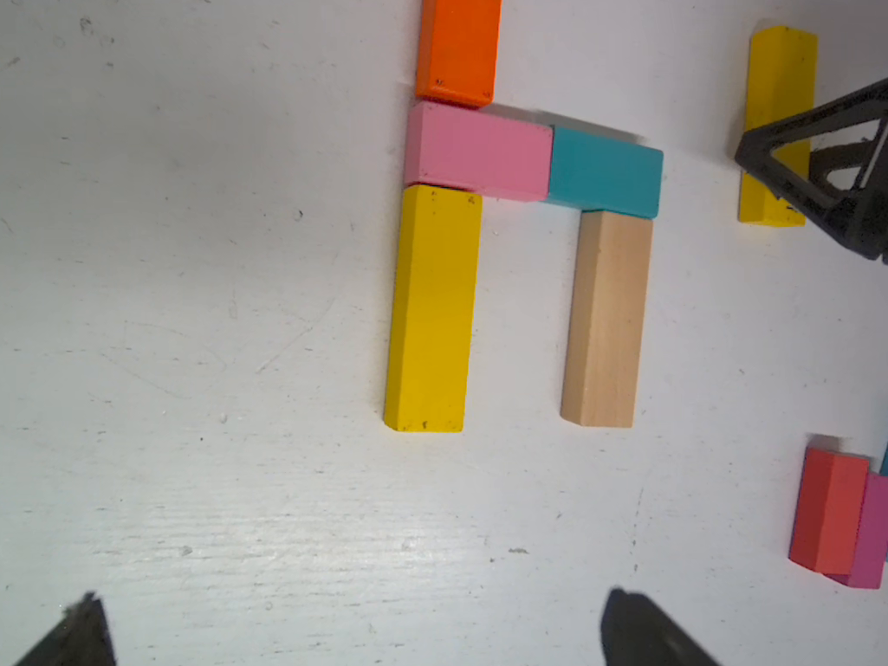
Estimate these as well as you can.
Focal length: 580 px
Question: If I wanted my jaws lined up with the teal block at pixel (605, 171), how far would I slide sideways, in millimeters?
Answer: Right: 100 millimeters.

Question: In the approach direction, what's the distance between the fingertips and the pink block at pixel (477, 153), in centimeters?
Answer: About 16.3 centimeters.

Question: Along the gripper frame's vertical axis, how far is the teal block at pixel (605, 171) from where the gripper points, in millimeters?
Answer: Up: 21 millimeters.

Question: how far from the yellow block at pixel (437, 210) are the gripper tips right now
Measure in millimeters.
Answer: About 154 millimeters.

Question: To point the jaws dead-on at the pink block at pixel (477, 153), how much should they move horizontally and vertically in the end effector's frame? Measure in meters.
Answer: Right: 0.042 meters, up: 0.032 meters.

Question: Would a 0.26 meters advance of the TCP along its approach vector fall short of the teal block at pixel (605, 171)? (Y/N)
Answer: N.

